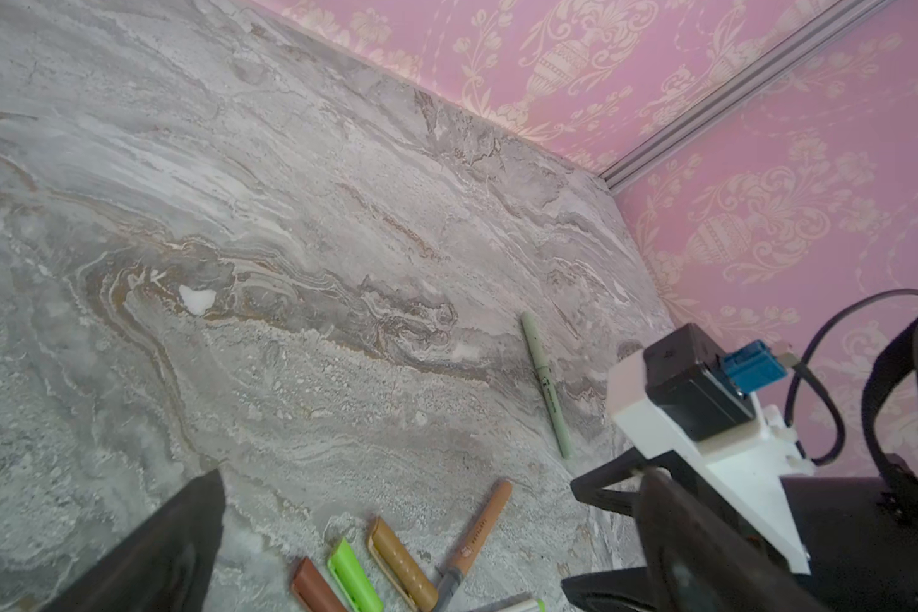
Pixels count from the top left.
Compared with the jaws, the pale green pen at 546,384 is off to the right.
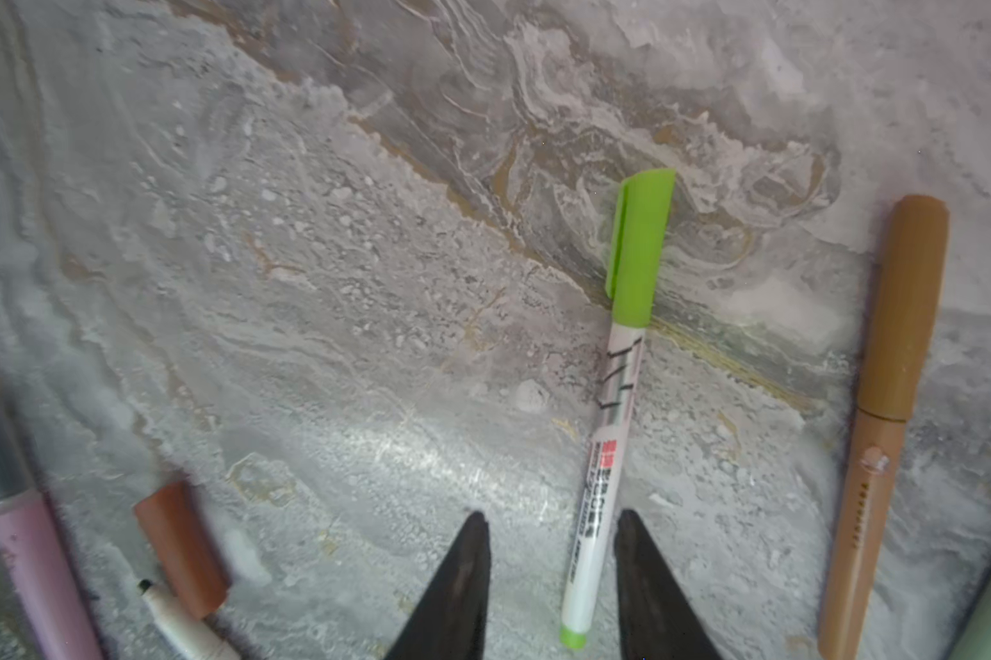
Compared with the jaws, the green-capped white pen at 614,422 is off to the right.
